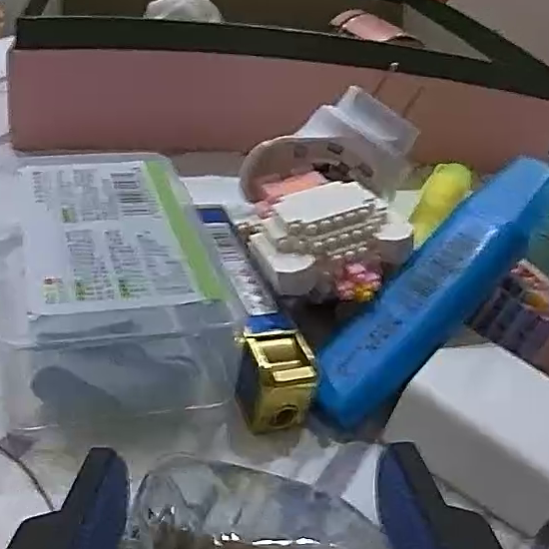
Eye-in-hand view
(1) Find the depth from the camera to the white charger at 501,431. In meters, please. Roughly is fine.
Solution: Approximately 0.13 m.
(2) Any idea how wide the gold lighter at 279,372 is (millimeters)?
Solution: Looks like 20 mm.
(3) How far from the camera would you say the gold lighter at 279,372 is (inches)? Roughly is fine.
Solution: I'd estimate 6 in.
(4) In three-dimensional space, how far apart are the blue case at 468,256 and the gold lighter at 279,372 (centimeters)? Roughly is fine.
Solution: Estimated: 6 cm.
